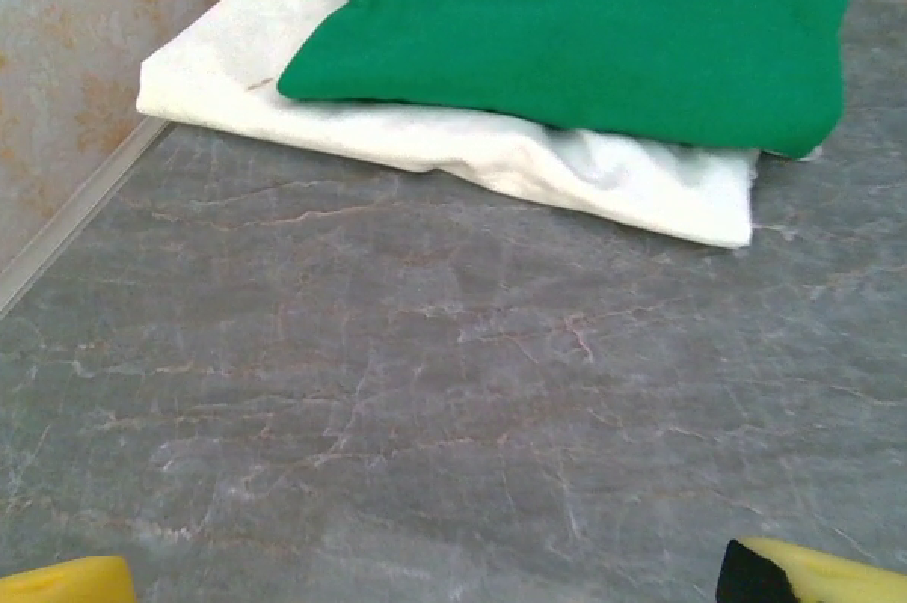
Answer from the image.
shift to point the jaws at the teal cloth near (714, 68) ... 13 cm right, 7 cm up
end effector to the teal cloth near (714, 68) axial ... 22 cm
